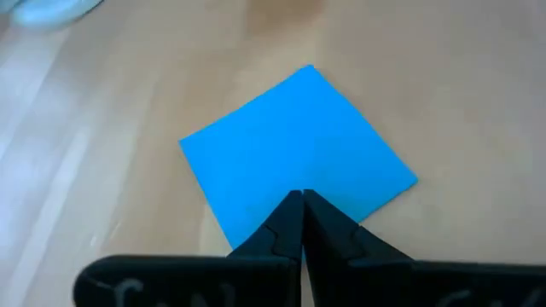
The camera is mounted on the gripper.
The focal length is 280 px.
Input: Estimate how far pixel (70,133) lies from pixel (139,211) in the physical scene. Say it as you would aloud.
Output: Seventy-nine millimetres.
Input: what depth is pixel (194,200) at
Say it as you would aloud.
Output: One hundred twenty-seven millimetres.
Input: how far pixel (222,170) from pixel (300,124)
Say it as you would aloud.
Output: Forty-three millimetres.
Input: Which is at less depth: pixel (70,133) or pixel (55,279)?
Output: Pixel (55,279).
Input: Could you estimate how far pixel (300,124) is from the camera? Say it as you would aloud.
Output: One hundred thirty millimetres.
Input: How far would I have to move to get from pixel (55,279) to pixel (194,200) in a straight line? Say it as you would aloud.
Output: Seventy-six millimetres.
